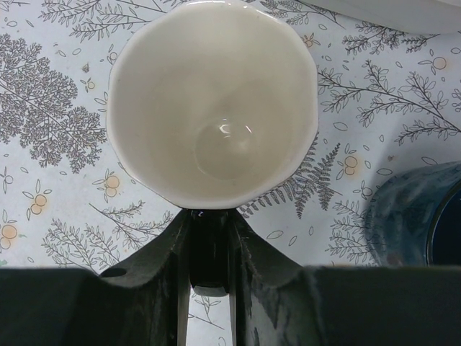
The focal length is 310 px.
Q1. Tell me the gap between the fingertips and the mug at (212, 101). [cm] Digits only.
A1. 5.7

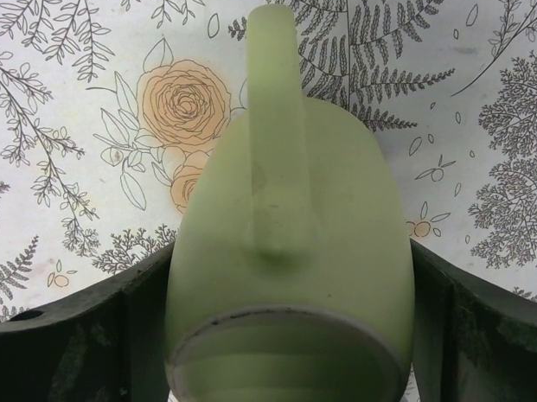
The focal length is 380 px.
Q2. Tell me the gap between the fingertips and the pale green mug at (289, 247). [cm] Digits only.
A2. 6.7

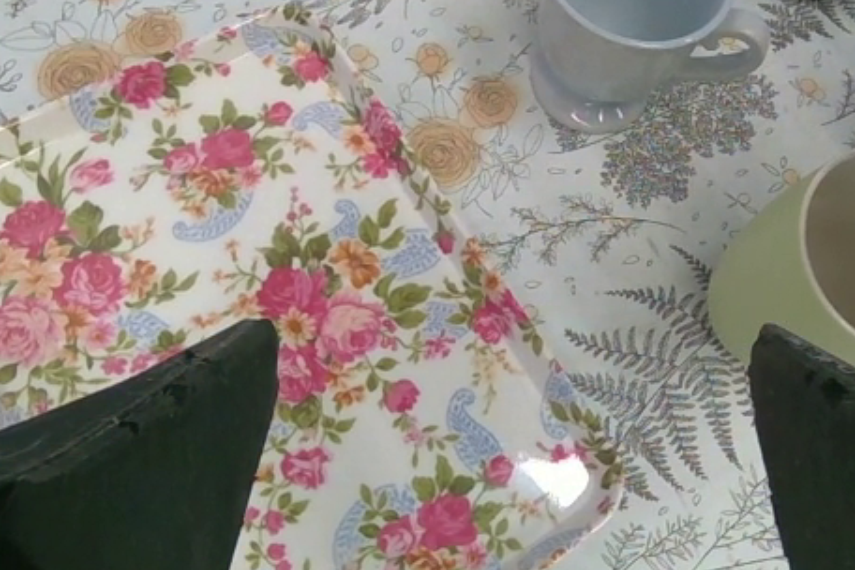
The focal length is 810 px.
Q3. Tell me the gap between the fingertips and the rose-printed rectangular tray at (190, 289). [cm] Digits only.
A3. 25.9

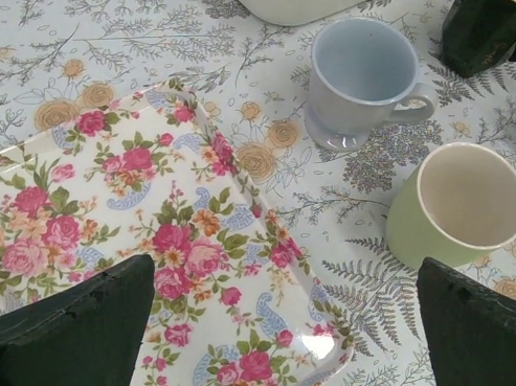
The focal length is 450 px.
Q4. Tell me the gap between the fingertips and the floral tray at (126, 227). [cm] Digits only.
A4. 25.9

